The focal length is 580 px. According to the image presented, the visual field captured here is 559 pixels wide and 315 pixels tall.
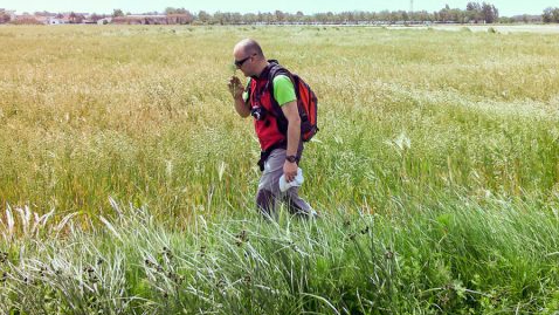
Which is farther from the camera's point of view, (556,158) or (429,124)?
(429,124)

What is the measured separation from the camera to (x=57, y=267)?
9.07ft

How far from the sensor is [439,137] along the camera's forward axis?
5.88 m

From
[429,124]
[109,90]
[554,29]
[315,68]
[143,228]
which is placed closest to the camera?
[143,228]

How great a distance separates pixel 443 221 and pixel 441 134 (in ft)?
10.6

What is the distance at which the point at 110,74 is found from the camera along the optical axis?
14.8 metres

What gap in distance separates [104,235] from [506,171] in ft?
10.1

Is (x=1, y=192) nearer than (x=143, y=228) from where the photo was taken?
No

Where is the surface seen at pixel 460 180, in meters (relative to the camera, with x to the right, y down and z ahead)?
(1.40, 0.18, 4.45)

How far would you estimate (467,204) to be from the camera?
10.8 feet

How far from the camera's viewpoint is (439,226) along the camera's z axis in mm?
3145

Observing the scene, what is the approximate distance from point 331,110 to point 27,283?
5.59 meters

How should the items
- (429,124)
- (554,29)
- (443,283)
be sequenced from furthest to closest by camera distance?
(554,29) > (429,124) > (443,283)

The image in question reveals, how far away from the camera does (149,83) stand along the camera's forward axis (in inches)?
494

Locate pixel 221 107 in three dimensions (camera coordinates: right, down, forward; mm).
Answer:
(-882, -772, 8982)

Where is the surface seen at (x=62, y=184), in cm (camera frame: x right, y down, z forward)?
(-174, 21, 482)

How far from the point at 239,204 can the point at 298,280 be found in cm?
174

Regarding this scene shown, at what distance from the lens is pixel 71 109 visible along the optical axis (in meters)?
9.05

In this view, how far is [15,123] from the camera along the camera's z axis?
7960 mm

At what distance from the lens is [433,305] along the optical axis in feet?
8.62

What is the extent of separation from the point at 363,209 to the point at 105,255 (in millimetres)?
1756

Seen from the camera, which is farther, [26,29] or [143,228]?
[26,29]

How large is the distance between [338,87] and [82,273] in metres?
8.71
